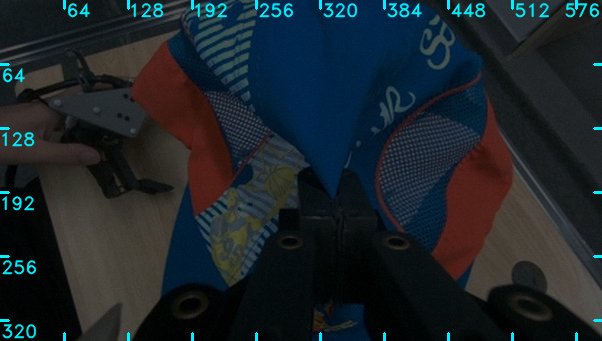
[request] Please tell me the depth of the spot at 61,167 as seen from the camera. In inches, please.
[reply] 15.4 inches
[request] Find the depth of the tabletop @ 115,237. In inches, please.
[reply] 14.7 inches
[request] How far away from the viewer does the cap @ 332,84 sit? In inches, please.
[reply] 3.6 inches
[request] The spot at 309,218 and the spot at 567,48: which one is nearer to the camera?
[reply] the spot at 309,218
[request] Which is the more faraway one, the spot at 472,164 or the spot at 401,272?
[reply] the spot at 472,164
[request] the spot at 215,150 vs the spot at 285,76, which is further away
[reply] the spot at 215,150
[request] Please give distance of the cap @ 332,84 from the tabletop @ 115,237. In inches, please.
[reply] 14.9 inches
